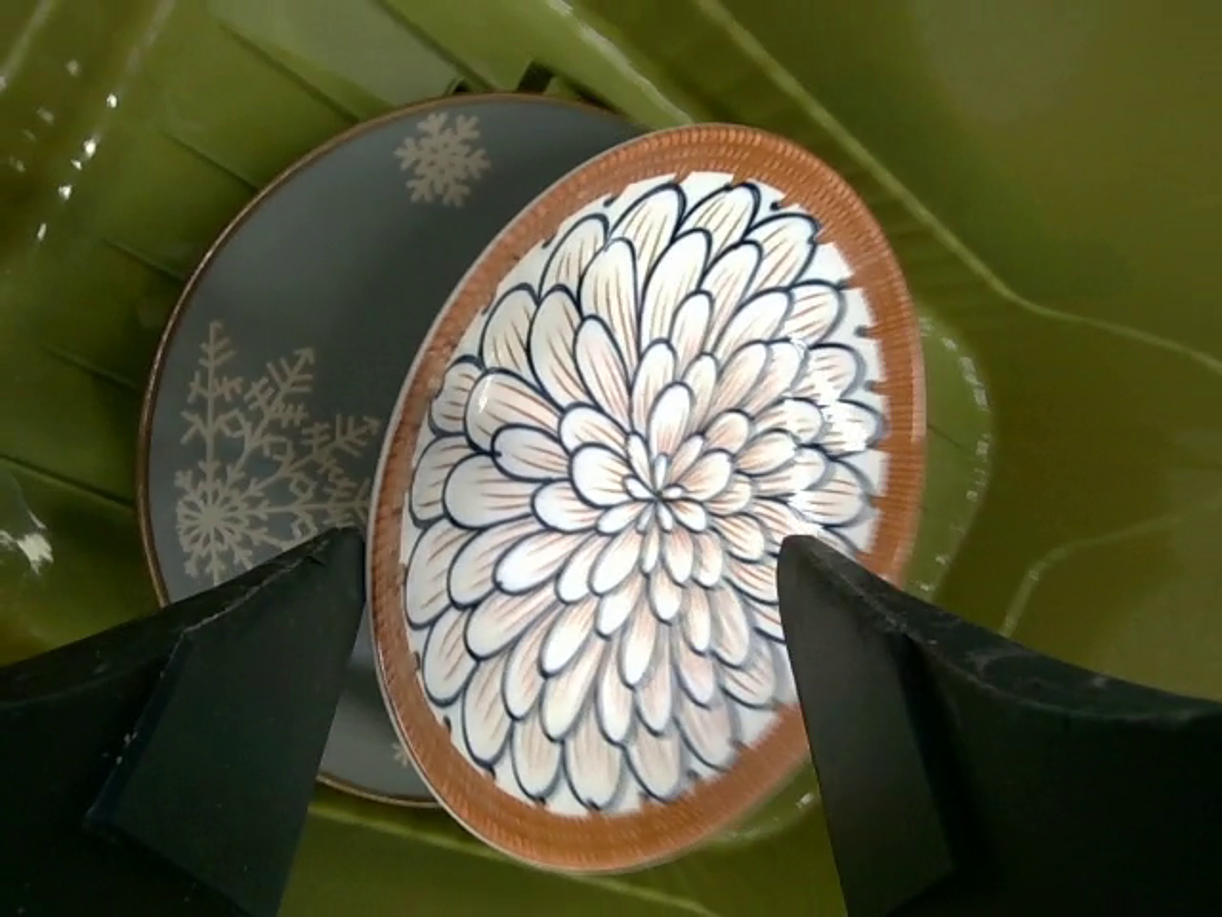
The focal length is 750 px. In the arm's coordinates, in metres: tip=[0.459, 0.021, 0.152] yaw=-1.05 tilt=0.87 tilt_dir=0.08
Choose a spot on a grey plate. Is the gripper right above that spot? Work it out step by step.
Grey plate: pixel (302, 316)
Where the gripper would land: (505, 518)
Offset right in the image ~ -0.042 m
Offset up in the image ~ 0.049 m
Image right, in the arm's axes = (cos(yaw), sin(yaw)) = (cos(-1.05), sin(-1.05)) = (0.498, -0.867)
Image up, in the arm's axes = (-sin(yaw), cos(yaw)) = (0.867, 0.498)
Move = offset right * image right + offset up * image up = -0.042 * (0.498, -0.867) + 0.049 * (0.867, 0.498) = (0.022, 0.061) m
New position = tip + move = (0.459, 0.021) + (0.022, 0.061) = (0.481, 0.082) m
Length of the move = sqrt(0.022**2 + 0.061**2) = 0.065 m
Lined up (within 0.02 m)? 0.065 >= 0.02, so no
